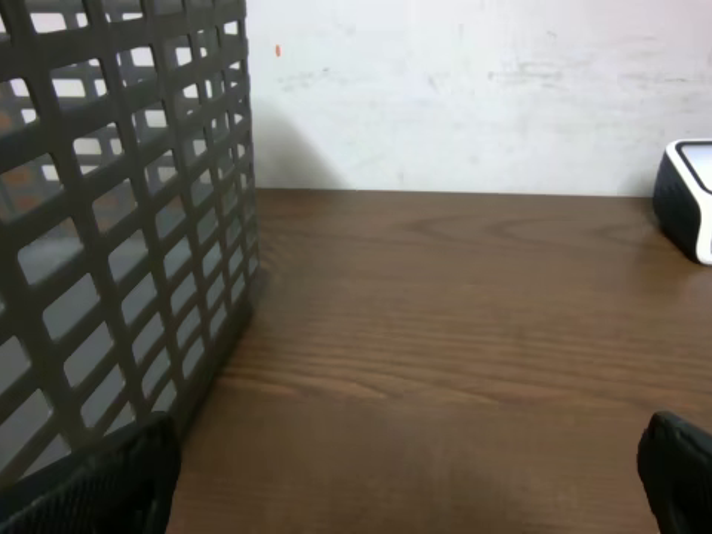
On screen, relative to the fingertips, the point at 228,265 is higher.
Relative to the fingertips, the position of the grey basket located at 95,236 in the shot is higher.
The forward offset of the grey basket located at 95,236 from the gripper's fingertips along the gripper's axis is 3.7 inches.
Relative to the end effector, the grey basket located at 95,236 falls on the left.
